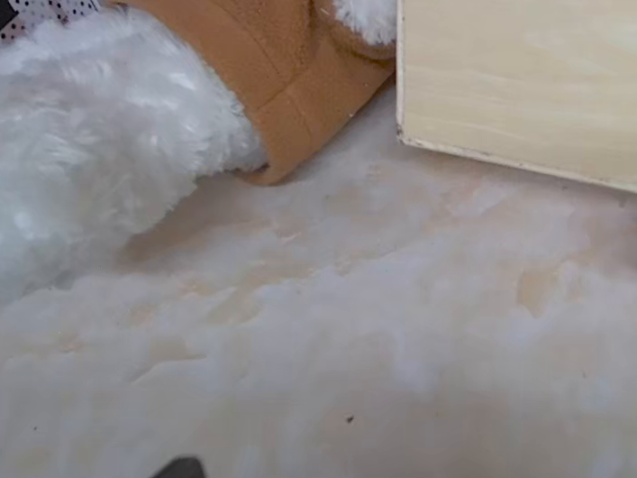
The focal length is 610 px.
lens-to-point [200, 245] distance: 290 mm
distance from point [93, 417] to point [430, 354]: 118 mm
estimated depth of point [326, 52]: 248 mm
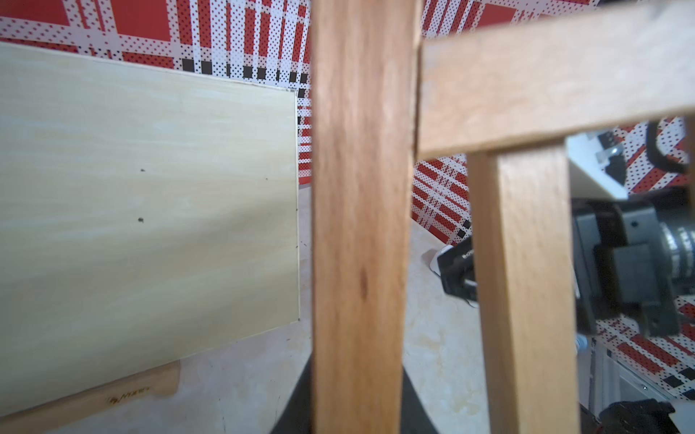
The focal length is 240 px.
lens-to-point [293, 27] distance: 519 mm
distance from point [370, 384] to point [244, 349]: 388 mm
estimated depth of point [95, 205]: 222 mm
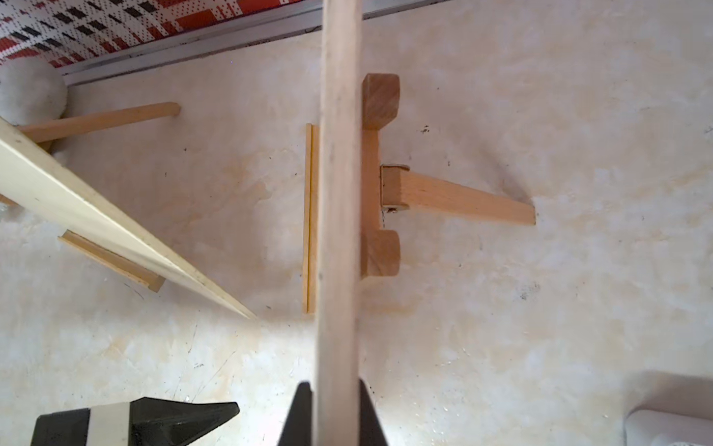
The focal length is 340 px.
lens-to-point [2, 87] distance: 464 mm
distance from point [297, 161] to point [507, 14]: 279 mm
estimated depth of point [297, 161]: 433 mm
